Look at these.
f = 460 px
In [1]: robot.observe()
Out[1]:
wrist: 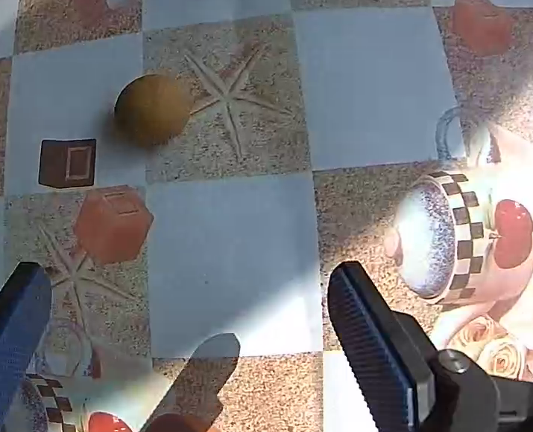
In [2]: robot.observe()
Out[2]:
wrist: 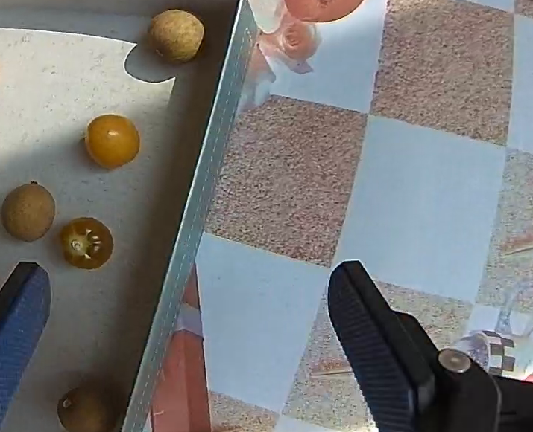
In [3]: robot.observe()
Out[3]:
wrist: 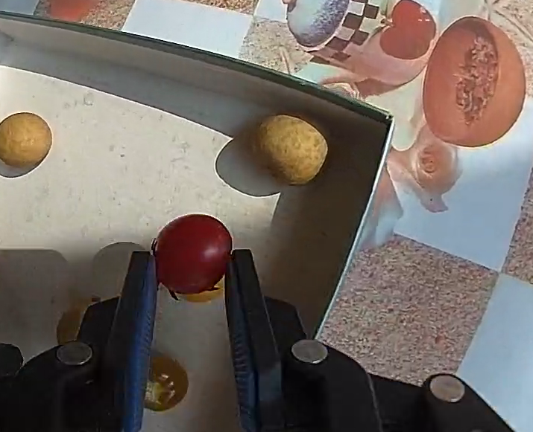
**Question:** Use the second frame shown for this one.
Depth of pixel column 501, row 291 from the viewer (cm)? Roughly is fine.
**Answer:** 17 cm

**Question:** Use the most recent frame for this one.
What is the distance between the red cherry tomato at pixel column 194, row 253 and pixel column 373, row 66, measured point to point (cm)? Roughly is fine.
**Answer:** 11 cm

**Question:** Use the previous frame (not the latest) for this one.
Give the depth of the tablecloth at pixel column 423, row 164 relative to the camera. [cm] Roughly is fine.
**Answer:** 18 cm

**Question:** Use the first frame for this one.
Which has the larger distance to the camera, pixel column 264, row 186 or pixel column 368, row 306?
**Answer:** Pixel column 264, row 186

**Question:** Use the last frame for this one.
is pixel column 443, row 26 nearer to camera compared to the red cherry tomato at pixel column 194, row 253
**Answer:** No

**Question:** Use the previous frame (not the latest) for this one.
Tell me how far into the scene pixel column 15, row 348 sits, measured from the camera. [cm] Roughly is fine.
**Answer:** 8 cm

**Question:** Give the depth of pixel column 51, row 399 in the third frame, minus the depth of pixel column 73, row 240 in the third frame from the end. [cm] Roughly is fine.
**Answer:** -10 cm

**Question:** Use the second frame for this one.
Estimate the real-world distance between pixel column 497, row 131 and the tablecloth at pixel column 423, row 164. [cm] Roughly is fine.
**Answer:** 4 cm

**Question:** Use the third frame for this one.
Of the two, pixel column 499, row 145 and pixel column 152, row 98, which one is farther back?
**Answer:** Pixel column 152, row 98

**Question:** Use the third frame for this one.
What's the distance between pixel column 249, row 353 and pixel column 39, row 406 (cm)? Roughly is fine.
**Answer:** 4 cm

